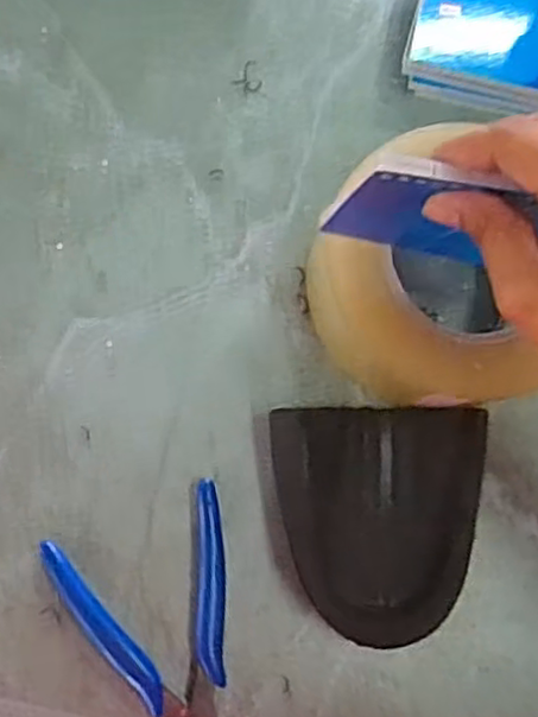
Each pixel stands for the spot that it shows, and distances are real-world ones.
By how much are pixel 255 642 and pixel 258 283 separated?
175mm

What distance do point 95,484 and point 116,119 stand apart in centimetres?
19.5

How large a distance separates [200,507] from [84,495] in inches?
2.24

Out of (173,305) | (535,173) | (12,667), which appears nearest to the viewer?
(535,173)

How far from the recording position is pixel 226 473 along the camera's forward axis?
0.379 m

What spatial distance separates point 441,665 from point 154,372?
193 millimetres

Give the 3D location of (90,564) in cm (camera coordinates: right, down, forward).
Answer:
(-8.6, 9.8, 36.3)

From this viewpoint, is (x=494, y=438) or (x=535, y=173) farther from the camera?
(x=494, y=438)

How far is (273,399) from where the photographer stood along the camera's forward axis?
38.9 centimetres

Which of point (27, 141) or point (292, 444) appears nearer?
point (292, 444)

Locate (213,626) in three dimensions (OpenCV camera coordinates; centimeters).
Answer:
(-2.7, 12.3, 35.8)

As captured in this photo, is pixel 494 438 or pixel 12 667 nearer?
pixel 12 667

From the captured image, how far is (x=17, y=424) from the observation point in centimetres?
36.8

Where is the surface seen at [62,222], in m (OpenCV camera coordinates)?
(-0.109, -0.071, 0.390)

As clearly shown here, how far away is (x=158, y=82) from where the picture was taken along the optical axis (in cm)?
41.4

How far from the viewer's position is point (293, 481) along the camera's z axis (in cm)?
35.8

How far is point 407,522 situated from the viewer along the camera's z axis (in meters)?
0.369

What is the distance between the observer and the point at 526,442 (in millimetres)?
399

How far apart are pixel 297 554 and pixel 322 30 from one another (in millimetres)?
286

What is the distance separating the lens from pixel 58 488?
14.44 inches

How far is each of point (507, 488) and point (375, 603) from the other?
89mm

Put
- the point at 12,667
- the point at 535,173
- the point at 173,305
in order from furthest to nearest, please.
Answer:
the point at 173,305
the point at 12,667
the point at 535,173

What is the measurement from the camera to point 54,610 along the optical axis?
355 mm
